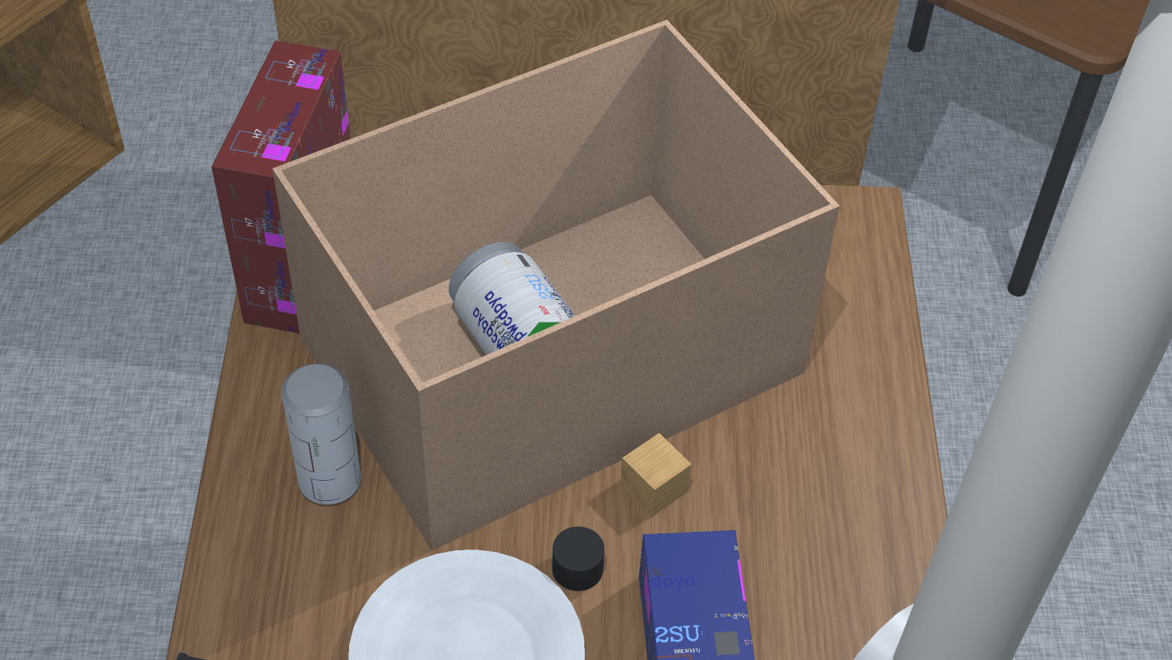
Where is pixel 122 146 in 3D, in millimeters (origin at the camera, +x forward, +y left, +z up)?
(2585, 715, 282)

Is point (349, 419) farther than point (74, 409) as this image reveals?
No

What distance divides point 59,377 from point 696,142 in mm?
1168

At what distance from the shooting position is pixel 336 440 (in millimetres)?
1349

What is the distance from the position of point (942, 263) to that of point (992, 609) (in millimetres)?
1571

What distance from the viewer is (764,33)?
1.79m

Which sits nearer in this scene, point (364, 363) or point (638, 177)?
point (364, 363)

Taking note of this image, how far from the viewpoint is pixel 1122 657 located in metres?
2.08

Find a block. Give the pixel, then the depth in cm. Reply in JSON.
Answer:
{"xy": [655, 474], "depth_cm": 139.7}

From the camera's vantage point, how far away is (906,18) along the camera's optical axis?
2.84 meters

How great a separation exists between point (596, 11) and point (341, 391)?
62.5 cm

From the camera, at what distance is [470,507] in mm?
1377

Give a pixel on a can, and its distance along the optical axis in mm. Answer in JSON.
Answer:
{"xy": [321, 433], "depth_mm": 1334}

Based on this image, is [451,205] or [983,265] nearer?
[451,205]

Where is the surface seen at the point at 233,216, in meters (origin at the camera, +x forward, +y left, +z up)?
(1.425, 0.300, 0.096)

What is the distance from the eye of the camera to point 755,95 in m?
1.86

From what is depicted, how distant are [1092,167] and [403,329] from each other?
88.2 cm

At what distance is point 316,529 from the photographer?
4.601 ft

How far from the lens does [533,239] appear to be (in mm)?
1602
